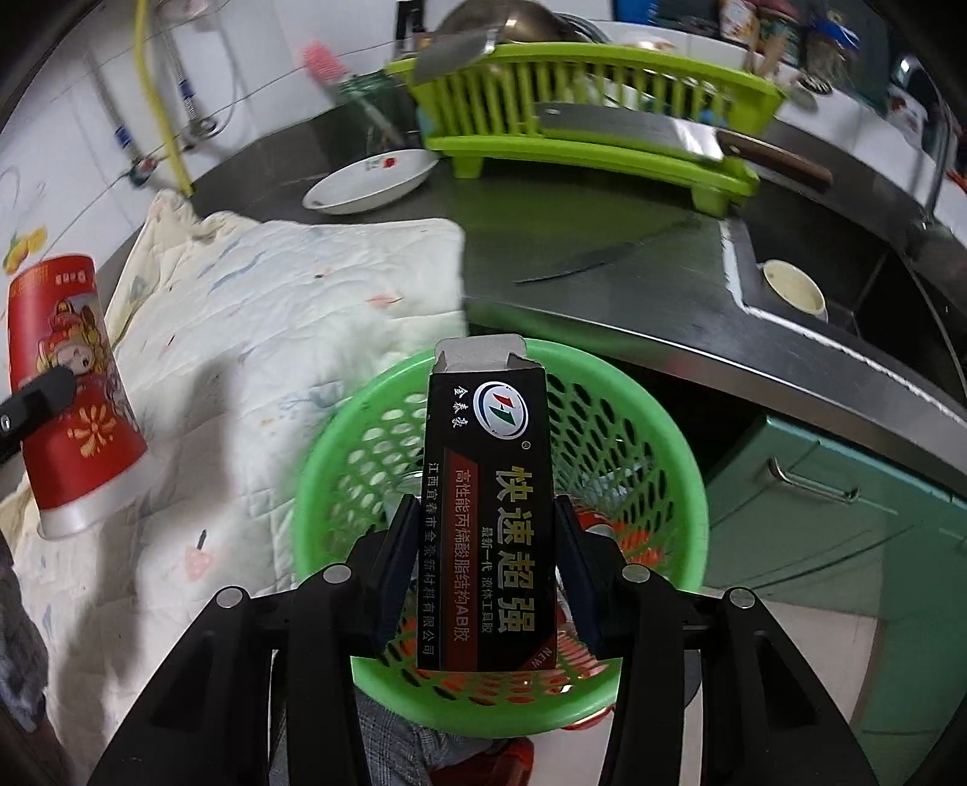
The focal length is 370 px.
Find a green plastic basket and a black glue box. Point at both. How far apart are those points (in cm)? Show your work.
Green plastic basket: at (653, 436), depth ≈ 23.1 cm
Black glue box: at (488, 508), depth ≈ 11.3 cm
Difference in the image plane ≈ 11.4 cm
Depth difference = 23.1 - 11.3 = 11.8 cm
Straight-line distance = √(difference in the image plane² + depth difference²) = √(11.4² + 11.8²) = 16.4 cm
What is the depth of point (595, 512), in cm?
34.8
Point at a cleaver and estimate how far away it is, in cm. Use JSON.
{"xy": [628, 130], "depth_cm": 26.2}
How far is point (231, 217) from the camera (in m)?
0.439
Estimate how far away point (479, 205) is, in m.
0.359
